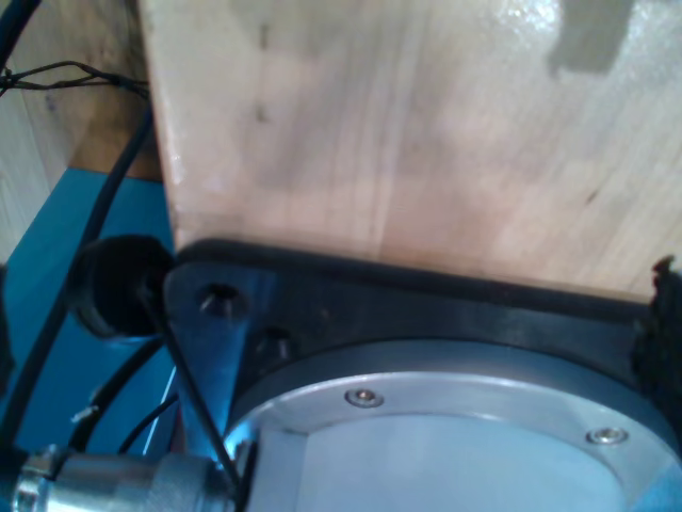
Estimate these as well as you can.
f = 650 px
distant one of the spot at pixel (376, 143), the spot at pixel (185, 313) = spot at pixel (185, 313)
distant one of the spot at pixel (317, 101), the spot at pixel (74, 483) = spot at pixel (74, 483)
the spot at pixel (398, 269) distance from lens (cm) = 13.1
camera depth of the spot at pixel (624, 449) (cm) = 14.7
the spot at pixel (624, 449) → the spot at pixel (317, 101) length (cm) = 10.5
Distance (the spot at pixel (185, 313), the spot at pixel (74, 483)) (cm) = 4.7
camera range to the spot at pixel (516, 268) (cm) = 12.8
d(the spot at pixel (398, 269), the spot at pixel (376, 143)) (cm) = 3.1
